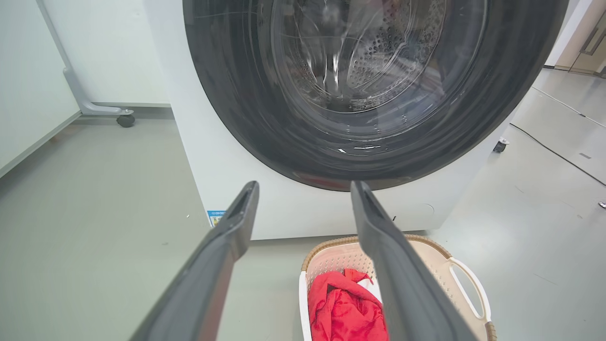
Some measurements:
the spot at (461, 57) to the spot at (266, 51) straight line (inches): 12
spatial distance the spot at (329, 101) to the spot at (139, 55) (inches): 40
extra camera distance the spot at (236, 319) compared to the spot at (461, 57) (inches): 5
